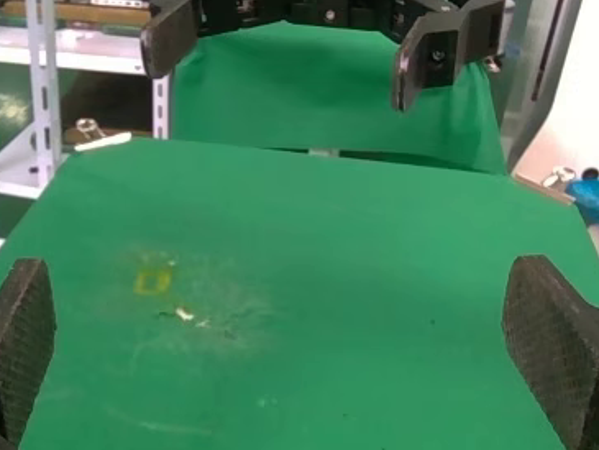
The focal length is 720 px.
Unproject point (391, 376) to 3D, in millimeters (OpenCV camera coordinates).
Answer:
(74, 125, 598)

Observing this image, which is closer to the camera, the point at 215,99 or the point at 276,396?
the point at 276,396

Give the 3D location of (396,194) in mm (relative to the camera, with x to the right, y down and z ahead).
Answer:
(110, -35, 851)

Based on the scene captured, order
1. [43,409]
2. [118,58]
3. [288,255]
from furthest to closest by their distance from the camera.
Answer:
[118,58], [288,255], [43,409]

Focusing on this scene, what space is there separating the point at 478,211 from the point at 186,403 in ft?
1.459

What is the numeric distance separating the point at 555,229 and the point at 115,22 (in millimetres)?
1081

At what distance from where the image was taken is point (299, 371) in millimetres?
588

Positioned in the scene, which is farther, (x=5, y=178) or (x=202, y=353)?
(x=5, y=178)

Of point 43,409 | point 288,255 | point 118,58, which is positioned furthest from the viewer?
point 118,58

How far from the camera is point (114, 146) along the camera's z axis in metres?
0.868

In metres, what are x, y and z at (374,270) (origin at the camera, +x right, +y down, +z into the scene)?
(0.072, 0.045, 0.719)

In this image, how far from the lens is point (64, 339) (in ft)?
1.908

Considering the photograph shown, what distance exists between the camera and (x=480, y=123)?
1.389 metres

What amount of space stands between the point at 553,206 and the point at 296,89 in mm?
714

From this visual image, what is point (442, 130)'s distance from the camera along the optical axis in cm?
144.4

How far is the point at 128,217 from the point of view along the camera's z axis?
2.437 ft

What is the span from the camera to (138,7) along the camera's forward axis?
5.026 ft

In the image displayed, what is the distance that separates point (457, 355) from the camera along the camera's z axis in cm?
63.0

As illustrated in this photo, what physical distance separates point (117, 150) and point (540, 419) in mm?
558

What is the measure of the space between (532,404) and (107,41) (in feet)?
4.038

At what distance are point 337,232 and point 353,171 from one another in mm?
146

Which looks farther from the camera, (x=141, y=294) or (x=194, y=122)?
(x=194, y=122)

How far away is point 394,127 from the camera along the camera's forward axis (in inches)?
57.97
